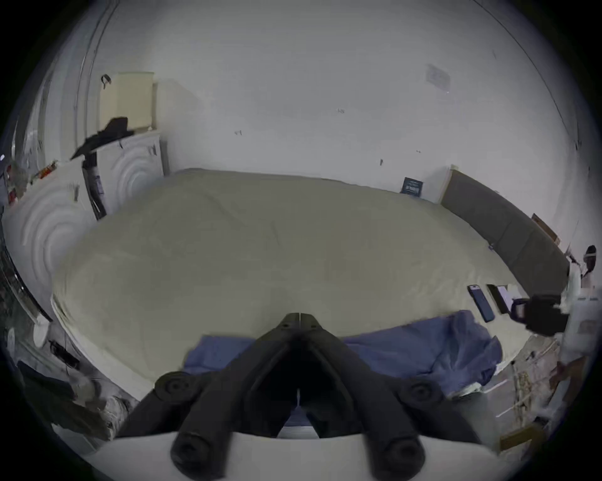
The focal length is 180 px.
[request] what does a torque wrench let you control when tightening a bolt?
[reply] The tightening torque applied
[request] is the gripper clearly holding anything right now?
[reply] Nothing clearly held
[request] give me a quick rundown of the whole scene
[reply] A wide fisheye view looks over a bed-like surface with a pale greenish-beige cover, set against a white wall. Blue fabric lies along the near edge behind the black gripper, and a phone-like object sits on the right near a grey padded panel. White panels with a curved pattern stand on the left, with clutter around the edges.
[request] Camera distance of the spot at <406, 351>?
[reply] Around 9.6 in.
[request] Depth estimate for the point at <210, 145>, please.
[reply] The depth is 40.1 in.
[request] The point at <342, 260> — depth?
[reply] About 17.9 in.
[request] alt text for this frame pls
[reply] Fisheye wrist view of a black gripper in front of crumpled blue fabric on a beige-covered surface.
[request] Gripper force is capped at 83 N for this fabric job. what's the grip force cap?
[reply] 83 N
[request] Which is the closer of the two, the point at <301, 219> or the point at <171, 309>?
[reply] The closer one is the point at <171, 309>.
